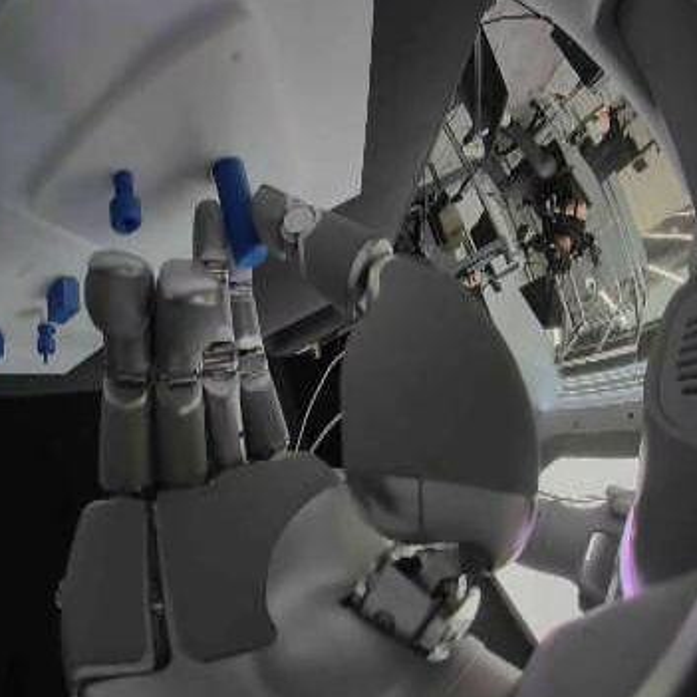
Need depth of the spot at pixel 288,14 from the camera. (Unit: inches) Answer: 2.4 inches.
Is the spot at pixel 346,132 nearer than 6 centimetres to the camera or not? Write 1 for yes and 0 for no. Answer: 0
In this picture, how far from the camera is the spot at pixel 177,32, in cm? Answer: 4.6 centimetres.
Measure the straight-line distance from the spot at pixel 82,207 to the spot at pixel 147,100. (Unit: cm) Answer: 5.8 centimetres.
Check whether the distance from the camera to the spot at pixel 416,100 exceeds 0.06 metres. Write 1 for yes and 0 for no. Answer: 1
